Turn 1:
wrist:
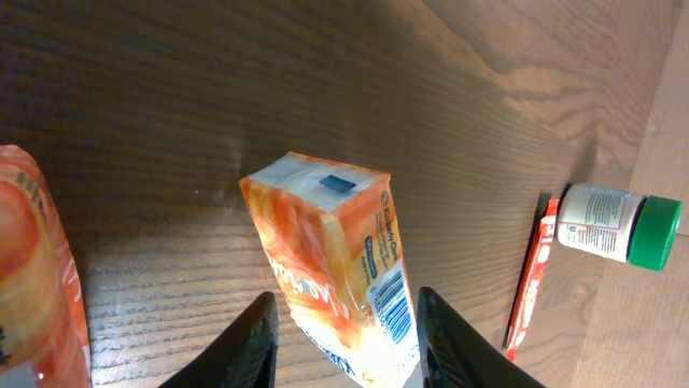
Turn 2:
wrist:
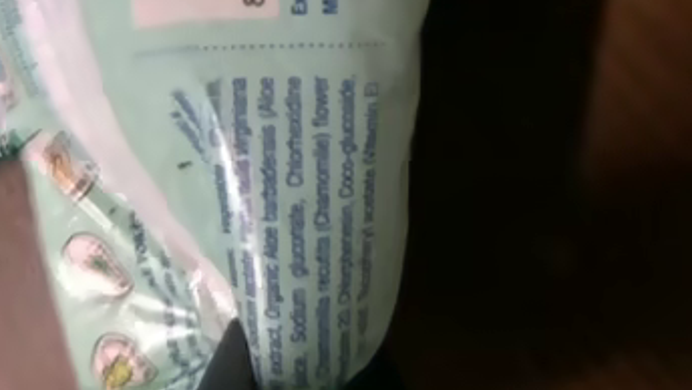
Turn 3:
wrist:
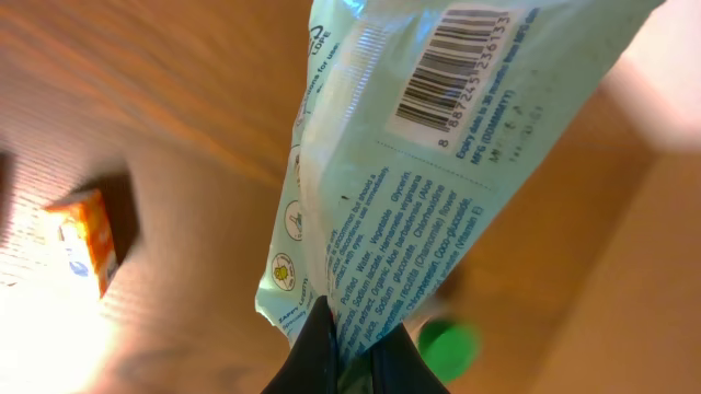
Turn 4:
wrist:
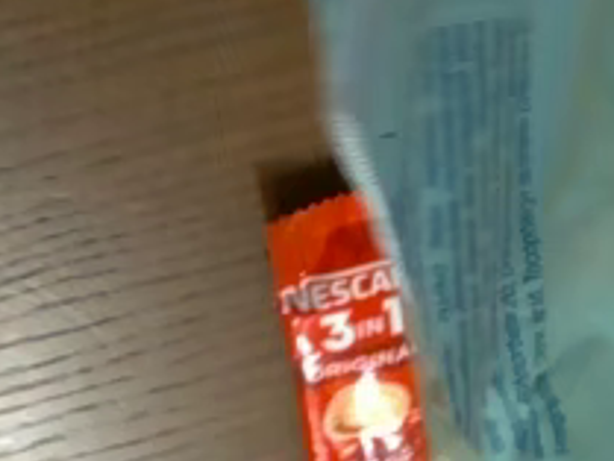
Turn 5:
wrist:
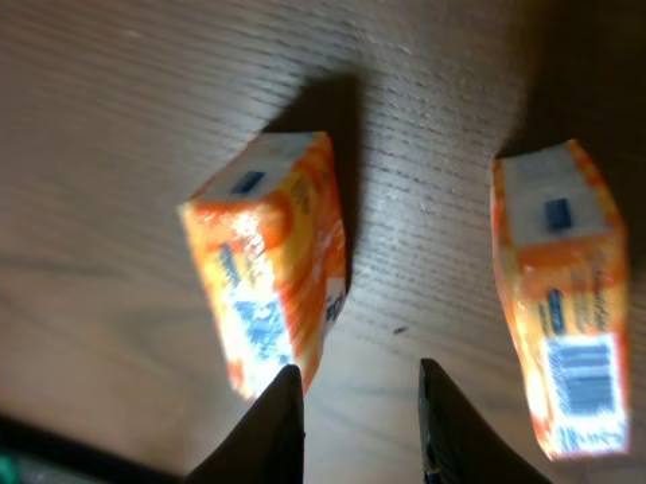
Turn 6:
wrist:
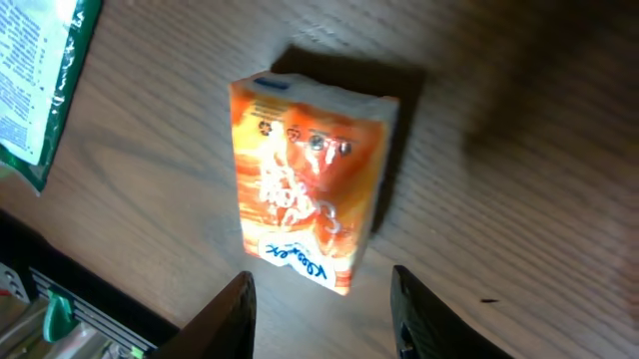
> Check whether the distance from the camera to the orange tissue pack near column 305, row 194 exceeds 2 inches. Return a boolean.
true
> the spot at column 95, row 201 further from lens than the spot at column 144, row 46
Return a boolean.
true
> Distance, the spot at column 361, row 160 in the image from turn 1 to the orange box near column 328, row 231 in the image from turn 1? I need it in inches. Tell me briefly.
Somewhere around 2.9 inches.
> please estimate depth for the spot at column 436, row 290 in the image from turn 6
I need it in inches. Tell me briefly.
Close to 5.9 inches.
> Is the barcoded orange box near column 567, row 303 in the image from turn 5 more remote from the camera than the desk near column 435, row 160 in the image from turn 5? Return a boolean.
false
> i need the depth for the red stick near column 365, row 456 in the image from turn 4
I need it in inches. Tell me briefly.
About 8.5 inches from the camera.
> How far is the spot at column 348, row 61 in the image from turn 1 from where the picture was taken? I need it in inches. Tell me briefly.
About 5.6 inches.
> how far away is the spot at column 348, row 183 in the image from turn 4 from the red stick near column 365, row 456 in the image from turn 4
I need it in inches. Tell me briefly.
The distance is about 2.5 inches.
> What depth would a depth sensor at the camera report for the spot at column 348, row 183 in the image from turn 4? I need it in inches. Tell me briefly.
Around 7.5 inches.
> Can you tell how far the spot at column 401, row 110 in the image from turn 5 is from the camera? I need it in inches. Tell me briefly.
It's roughly 5.1 inches from the lens.
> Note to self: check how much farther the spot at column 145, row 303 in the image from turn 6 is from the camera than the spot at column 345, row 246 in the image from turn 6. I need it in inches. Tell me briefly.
Just about 7.0 inches.
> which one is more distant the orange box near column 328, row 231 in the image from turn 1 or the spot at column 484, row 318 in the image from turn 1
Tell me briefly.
The spot at column 484, row 318 in the image from turn 1 is further.
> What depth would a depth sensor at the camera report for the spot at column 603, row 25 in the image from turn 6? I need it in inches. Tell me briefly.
Maybe 3.1 inches.
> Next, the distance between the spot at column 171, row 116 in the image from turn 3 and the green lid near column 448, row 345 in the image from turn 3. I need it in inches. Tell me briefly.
The distance is about 13.8 inches.
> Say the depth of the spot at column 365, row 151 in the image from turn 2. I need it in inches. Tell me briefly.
Estimated at 2.7 inches.
